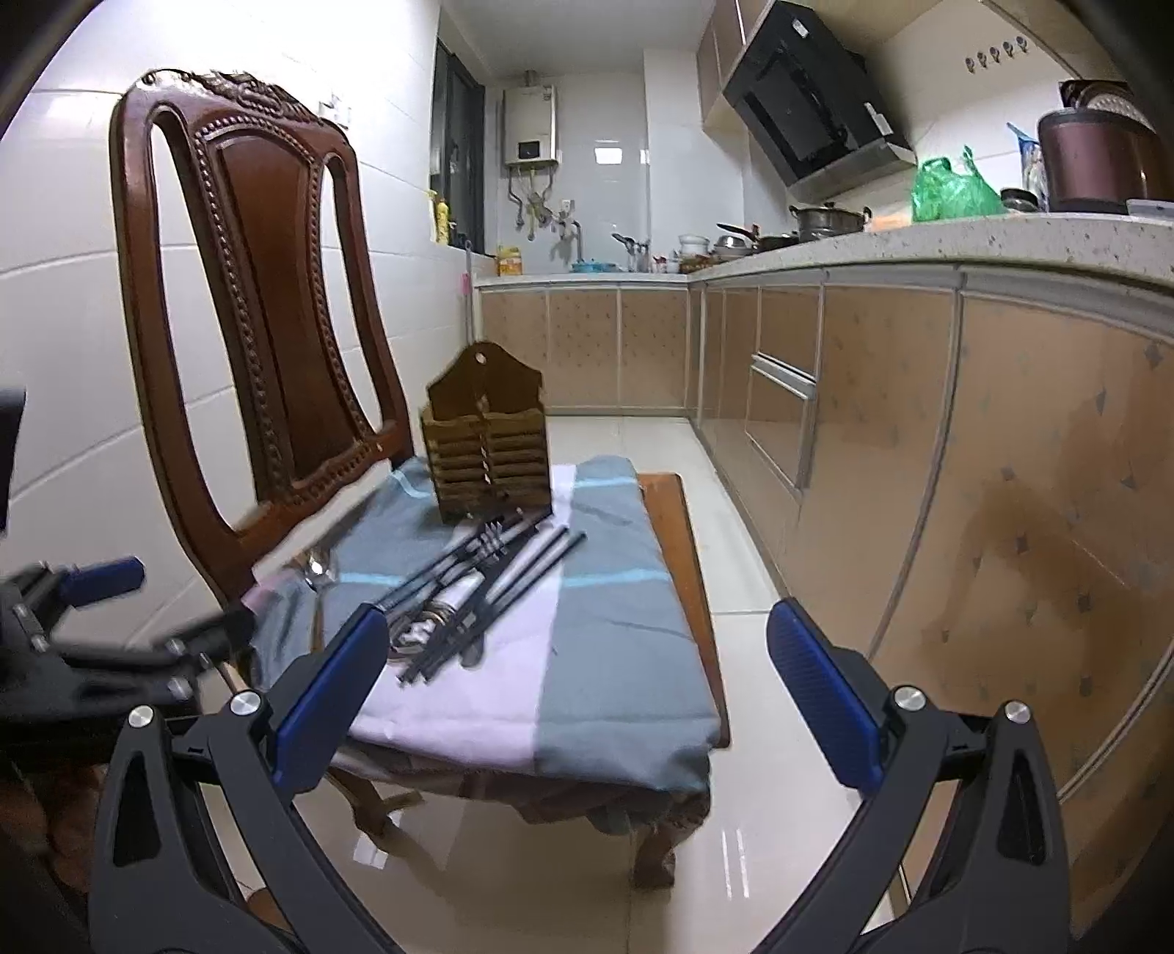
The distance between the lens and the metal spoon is 40.9 cm.
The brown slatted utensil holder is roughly 13.8 cm across.
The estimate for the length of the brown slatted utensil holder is 20.5 cm.
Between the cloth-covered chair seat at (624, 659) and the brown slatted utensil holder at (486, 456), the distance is 28.8 cm.
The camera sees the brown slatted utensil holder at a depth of 50.0 cm.
